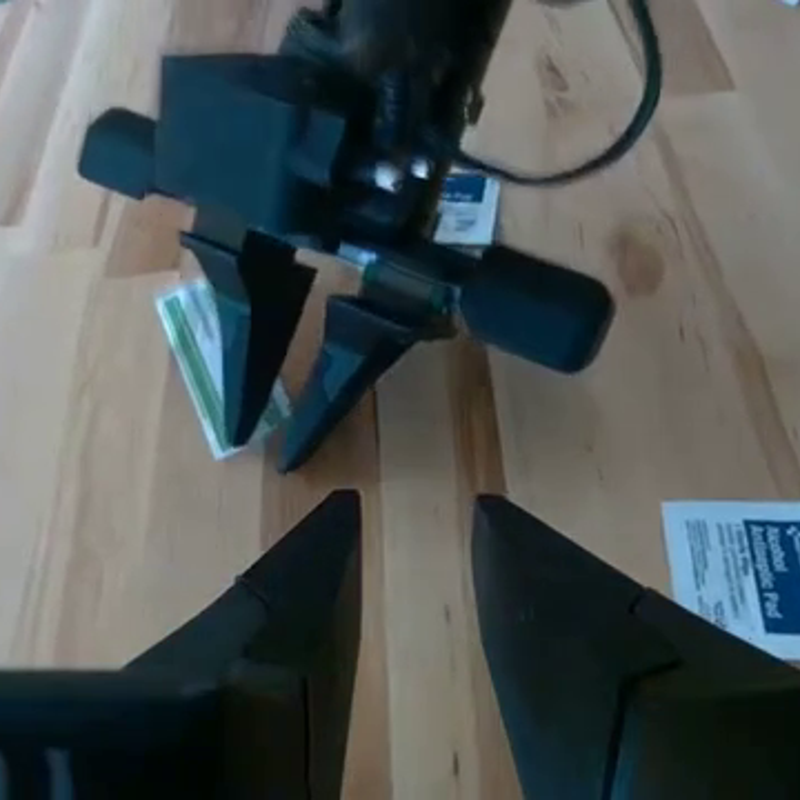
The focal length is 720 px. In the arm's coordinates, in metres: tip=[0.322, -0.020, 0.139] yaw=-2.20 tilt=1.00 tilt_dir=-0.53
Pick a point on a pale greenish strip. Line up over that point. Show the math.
Pale greenish strip: pixel (192, 356)
Spot straight below the gripper: (465, 736)
Gap right in the image ≈ -0.103 m
Gap up in the image ≈ 0.151 m
Image right, in the arm's axes = (cos(yaw), sin(yaw)) = (cos(-2.20), sin(-2.20)) = (-0.589, -0.808)
Image up, in the arm's axes = (-sin(yaw), cos(yaw)) = (0.808, -0.589)
Move = gap right × image right + gap up × image up = -0.103 × (-0.589, -0.808) + 0.151 × (0.808, -0.589) = (0.183, -0.006) m
Goal = tip + move = (0.322, -0.020) + (0.183, -0.006) = (0.505, -0.026) m
Distance to move = √(0.183² + (-0.006)²) = 0.183 m
Already lined up (within 0.02 m)? 0.183 ≥ 0.02, so no
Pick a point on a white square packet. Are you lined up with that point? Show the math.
White square packet: pixel (458, 205)
Spot straight below the gripper: (465, 736)
Gap right in the image ≈ 0.017 m
Gap up in the image ≈ 0.220 m
Image right, in the arm's axes = (cos(yaw), sin(yaw)) = (cos(-2.20), sin(-2.20)) = (-0.589, -0.808)
Image up, in the arm's axes = (-sin(yaw), cos(yaw)) = (0.808, -0.589)
Move = gap right × image right + gap up × image up = 0.017 × (-0.589, -0.808) + 0.220 × (0.808, -0.589) = (0.168, -0.143) m
Goal = tip + move = (0.322, -0.020) + (0.168, -0.143) = (0.490, -0.163) m
Distance to move = √(0.168² + (-0.143)²) = 0.221 m
Lined up (within 0.02 m)? 0.221 ≥ 0.02, so no
